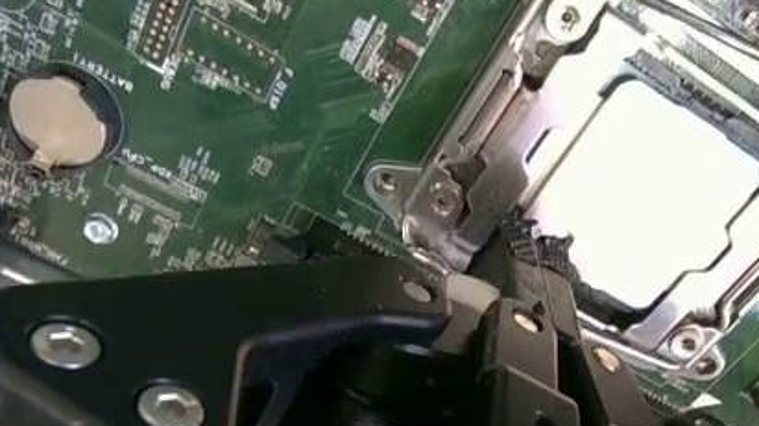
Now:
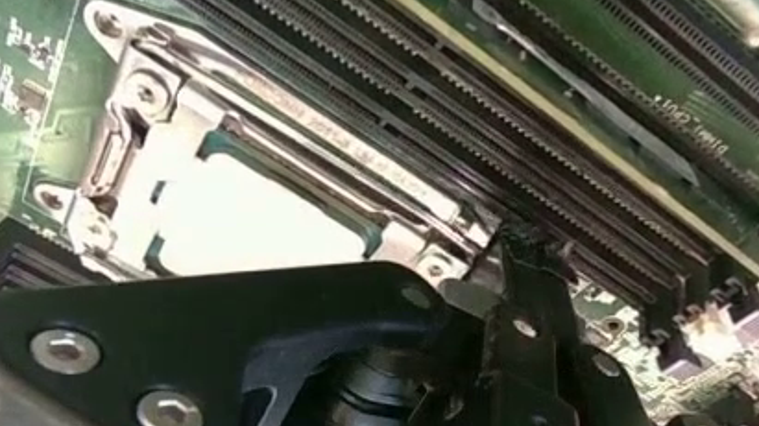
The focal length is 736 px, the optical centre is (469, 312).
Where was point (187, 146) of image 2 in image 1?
[595, 78]
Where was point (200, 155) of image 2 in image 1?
[602, 91]
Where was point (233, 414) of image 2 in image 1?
on the gripper
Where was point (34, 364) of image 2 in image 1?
on the gripper
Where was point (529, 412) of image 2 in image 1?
on the gripper
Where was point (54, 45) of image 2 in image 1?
out of view
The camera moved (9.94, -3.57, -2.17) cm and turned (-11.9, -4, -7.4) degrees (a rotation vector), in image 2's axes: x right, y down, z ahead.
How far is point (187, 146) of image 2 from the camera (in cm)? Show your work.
In image 1: (595, 78)
Lens distortion: small
With the camera's turn undone = (595, 78) rotated by (11.9, 4, 7.4) degrees = (706, -86)
Disparity in x = 706 − 187 = 519 px
Pixels from centre = 706 − 469 = 237 px
Depth = (focal length × move right − pixels from centre × move ahead) / disparity = (736 × 9.94 − 237 × (-2.17)) / 519 = (7315.84 − (-514.29)) / 519 = 7830.13 / 519 = 15.1 cm
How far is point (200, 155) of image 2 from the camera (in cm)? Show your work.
In image 1: (602, 91)
Lens distortion: small
With the camera's turn undone = (602, 91) rotated by (11.9, 4, 7.4) degrees = (711, -69)
Disparity in x = 711 − 200 = 511 px
Pixels from centre = 711 − 469 = 242 px
Depth = (focal length × move right − pixels from centre × move ahead) / disparity = (736 × 9.94 − 242 × (-2.17)) / 511 = (7315.84 − (-525.14)) / 511 = 7840.98 / 511 = 15.3 cm
